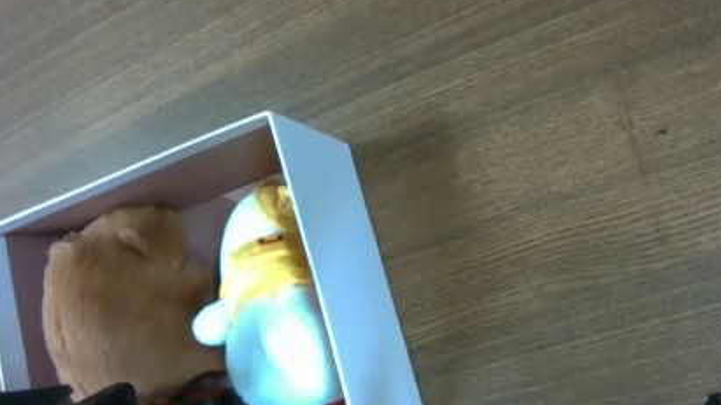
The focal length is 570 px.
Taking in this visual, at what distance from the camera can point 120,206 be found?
1.114ft

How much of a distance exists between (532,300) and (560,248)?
3.3 cm

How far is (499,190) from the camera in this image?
0.316m

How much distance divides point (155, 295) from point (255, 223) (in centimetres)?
6.4

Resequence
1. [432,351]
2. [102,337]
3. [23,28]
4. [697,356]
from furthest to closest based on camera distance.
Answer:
[23,28] > [432,351] > [102,337] > [697,356]

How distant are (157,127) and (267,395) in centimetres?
20.9

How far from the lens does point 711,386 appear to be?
10.47 inches

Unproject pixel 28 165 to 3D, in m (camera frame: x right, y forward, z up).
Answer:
(-0.242, 0.449, 0.027)

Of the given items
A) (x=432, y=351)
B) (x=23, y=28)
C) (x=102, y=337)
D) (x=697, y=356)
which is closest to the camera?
(x=697, y=356)

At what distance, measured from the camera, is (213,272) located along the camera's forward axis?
1.218ft

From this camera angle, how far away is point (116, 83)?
425 millimetres

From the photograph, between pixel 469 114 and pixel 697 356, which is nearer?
pixel 697 356

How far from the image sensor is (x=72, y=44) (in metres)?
0.444

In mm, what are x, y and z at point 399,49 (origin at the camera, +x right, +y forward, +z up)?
(24, 346, 93)

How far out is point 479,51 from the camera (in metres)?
0.326

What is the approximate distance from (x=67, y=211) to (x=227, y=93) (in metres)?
0.121

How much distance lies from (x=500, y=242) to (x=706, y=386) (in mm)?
127

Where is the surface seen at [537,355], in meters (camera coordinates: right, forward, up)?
(0.097, 0.300, -0.083)

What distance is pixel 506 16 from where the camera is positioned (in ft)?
1.056

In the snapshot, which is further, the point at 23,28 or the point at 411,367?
the point at 23,28

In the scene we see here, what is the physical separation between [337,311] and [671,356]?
0.564 feet

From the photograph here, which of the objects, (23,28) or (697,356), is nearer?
(697,356)

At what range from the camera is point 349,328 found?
0.272 m
